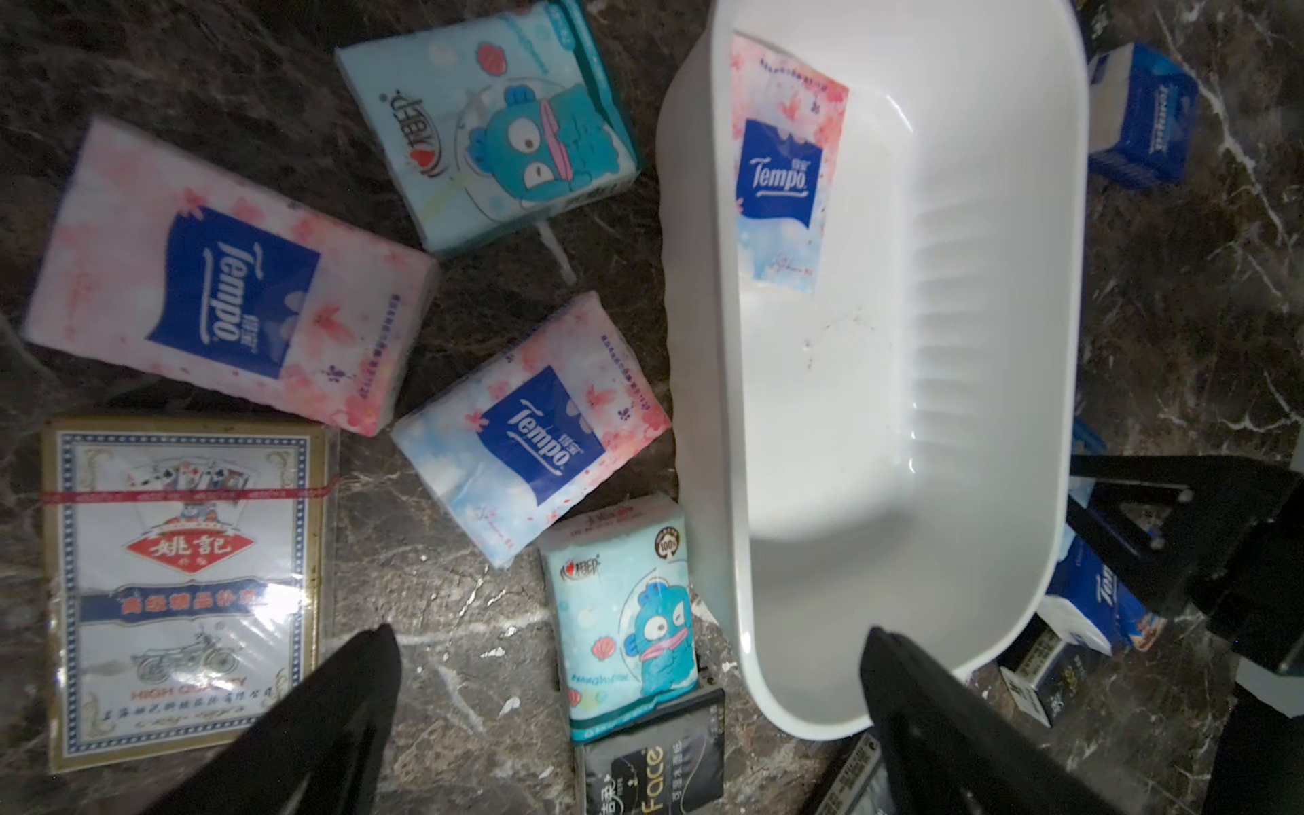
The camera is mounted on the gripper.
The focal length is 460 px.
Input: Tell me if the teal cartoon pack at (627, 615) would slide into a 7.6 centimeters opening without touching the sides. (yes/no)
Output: Yes.
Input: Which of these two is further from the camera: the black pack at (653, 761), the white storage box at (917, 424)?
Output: The white storage box.
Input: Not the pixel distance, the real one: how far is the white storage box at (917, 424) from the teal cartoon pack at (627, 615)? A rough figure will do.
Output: Approx. 18 centimeters.
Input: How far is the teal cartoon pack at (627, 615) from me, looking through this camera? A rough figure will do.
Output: Approx. 16 centimeters.
